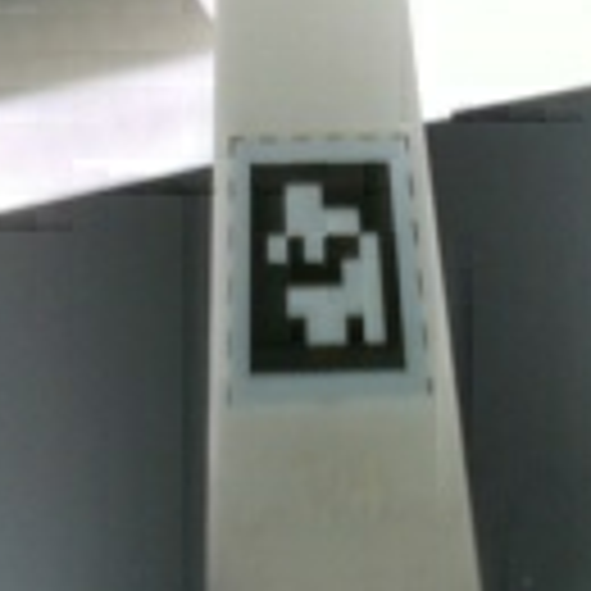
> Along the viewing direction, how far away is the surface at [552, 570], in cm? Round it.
34 cm.
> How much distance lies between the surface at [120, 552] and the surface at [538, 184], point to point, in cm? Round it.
20 cm.
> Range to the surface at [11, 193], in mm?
187 mm.
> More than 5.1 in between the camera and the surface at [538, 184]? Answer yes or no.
Yes.
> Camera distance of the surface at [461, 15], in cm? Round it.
17 cm.
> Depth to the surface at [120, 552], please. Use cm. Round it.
32 cm.
